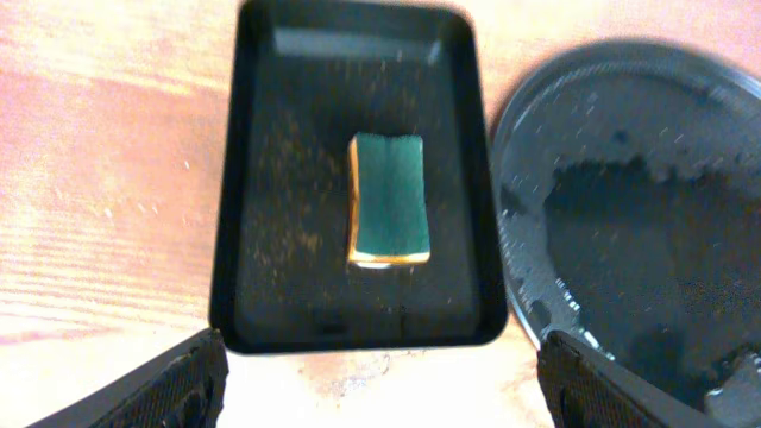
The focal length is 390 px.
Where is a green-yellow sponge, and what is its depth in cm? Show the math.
Location: (389, 199)
Opposite edges: (389, 137), (389, 268)
Apparent size = 268 - 137 = 131 px
Actual size ≈ 9.5 cm
Depth = focal length · actual size / apparent size = 390 · 9.5 / 131 = 28.3 cm
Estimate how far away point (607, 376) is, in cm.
6.9
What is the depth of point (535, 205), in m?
0.318
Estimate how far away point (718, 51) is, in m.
0.404
